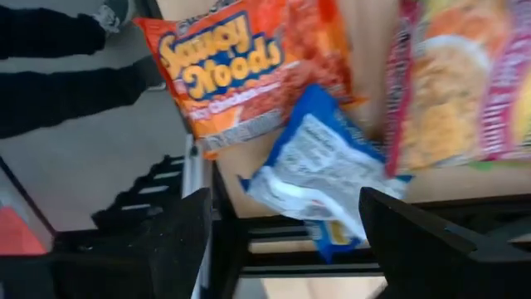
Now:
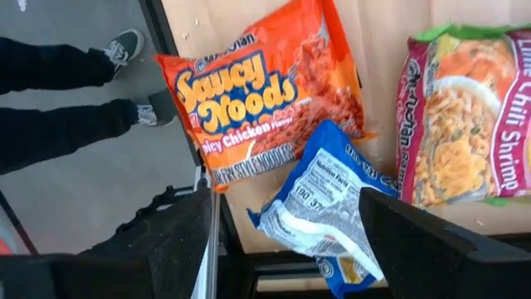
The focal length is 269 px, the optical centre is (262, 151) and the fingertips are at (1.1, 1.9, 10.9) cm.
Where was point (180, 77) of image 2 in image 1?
[162, 41]
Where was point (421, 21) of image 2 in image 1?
out of view
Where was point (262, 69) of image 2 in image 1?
[246, 31]
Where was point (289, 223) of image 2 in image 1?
[277, 189]
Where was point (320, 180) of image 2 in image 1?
[308, 146]
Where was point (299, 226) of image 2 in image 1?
[288, 191]
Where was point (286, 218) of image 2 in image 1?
[275, 183]
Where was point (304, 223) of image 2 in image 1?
[292, 188]
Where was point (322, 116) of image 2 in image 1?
[309, 81]
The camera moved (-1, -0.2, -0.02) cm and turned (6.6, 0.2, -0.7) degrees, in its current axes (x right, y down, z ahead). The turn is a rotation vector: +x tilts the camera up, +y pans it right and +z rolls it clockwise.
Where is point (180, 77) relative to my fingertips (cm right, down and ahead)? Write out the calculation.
In image 1: (162, 41)
Lens distortion: small
Without the rotation = (162, 41) rotated by (-6.6, -0.2, 0.7) degrees = (166, 74)
Parallax in x = 166 - 180 = -14 px
Pixels from centre = 166 - 262 = -96 px
Depth = (focal length * move right - pixels from centre * move ahead) / parallax = (269 * (-1) - (-96) * (-0.02)) / (-14) = (-269 - 1.92) / (-14) = -270.92 / (-14) = 19.4 cm
Right of the camera = (x - centre x) * depth / focal length = (180 - 262) * 19.4 / 269 = -5.9 cm
Down from the camera = (y - centre y) * depth / focal length = (77 - 151) * 19.4 / 269 = -5.3 cm
Offset = (right, down, depth) - fingertips = (-5.9, -5.3, 19.4) - (1.1, 1.9, 10.9) = (-7.0, -7.2, 8.5) cm
Between the fingers? no
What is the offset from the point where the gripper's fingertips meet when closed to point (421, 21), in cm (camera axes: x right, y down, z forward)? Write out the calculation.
In image 1: out of view, so can't triangulate
Depth ≈ 18.6 cm
Right of the camera ≈ 11.1 cm
Down from the camera ≈ -9.1 cm
Offset = (right, down, depth) - fingertips = (11.1, -9.1, 18.6) - (1.1, 1.9, 10.9) = (10.0, -11.0, 7.7) cm
Between the fingers? no
